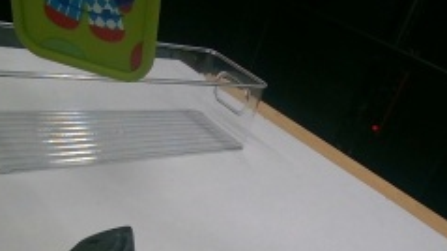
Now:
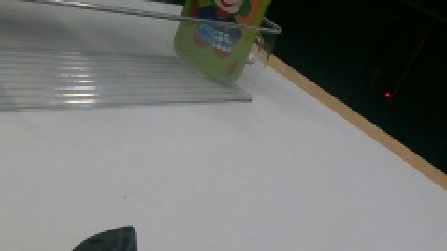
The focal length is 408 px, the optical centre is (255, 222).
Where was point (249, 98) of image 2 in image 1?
[239, 146]
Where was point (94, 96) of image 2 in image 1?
[96, 153]
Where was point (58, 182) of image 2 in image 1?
[66, 237]
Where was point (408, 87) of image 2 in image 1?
[394, 120]
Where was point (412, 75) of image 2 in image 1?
[397, 109]
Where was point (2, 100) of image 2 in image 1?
[13, 161]
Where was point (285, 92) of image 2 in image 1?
[273, 138]
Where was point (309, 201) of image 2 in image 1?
[298, 243]
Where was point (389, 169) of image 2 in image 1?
[374, 207]
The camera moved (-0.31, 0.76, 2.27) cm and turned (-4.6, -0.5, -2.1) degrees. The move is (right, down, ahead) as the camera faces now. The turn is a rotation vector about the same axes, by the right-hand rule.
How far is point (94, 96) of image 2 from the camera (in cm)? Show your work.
In image 1: (96, 153)
Lens distortion: small
With the camera's turn undone = (96, 153) rotated by (4.6, 0.5, 2.1) degrees = (101, 113)
Shift in y = 113 - 96 = 17 px
Pixels from centre = 113 - 222 = -109 px
Depth = (focal length * move down - pixels from centre * move ahead) / shift = (408 * 0.76 - (-109) * 2.27) / 17 = (310.08 - (-247.43)) / 17 = 557.51 / 17 = 32.8 cm
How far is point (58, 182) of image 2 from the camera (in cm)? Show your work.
In image 1: (66, 237)
Lens distortion: small
With the camera's turn undone = (66, 237) rotated by (4.6, 0.5, 2.1) degrees = (70, 197)
Shift in y = 197 - 182 = 15 px
Pixels from centre = 197 - 222 = -25 px
Depth = (focal length * move down - pixels from centre * move ahead) / shift = (408 * 0.76 - (-25) * 2.27) / 15 = (310.08 - (-56.75)) / 15 = 366.83 / 15 = 24.5 cm
